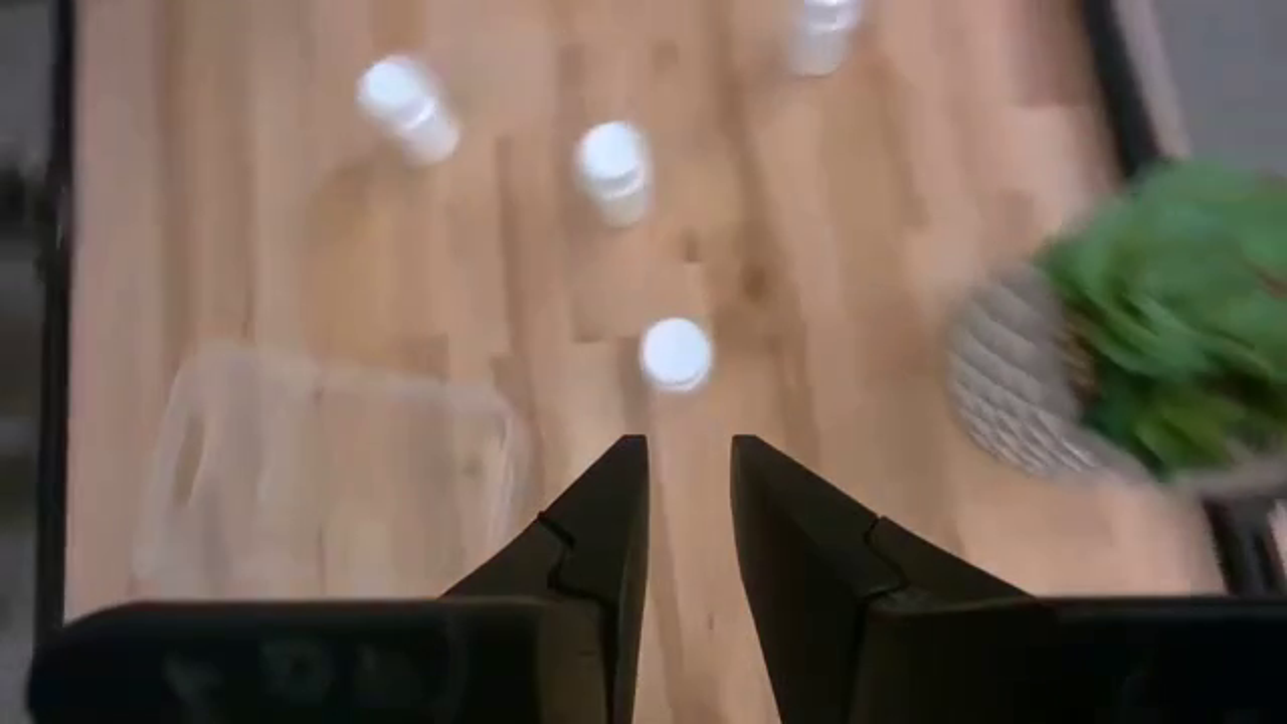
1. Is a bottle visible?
yes
